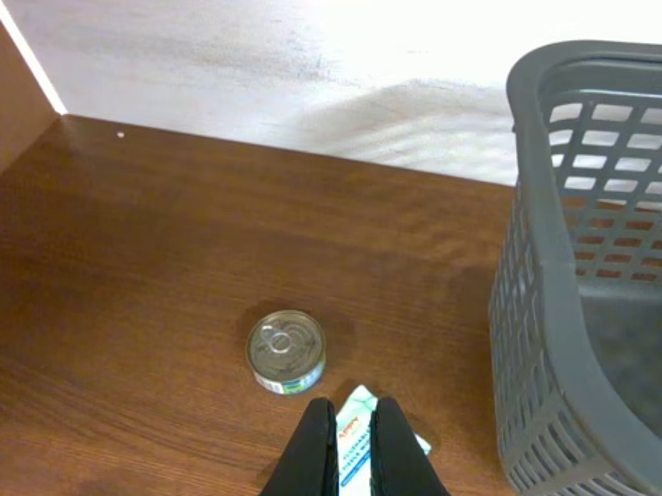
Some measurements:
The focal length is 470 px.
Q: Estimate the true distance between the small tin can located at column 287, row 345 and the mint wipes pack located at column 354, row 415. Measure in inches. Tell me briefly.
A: The distance is about 3.6 in.
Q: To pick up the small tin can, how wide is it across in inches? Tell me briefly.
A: I'd put it at 2.9 in.
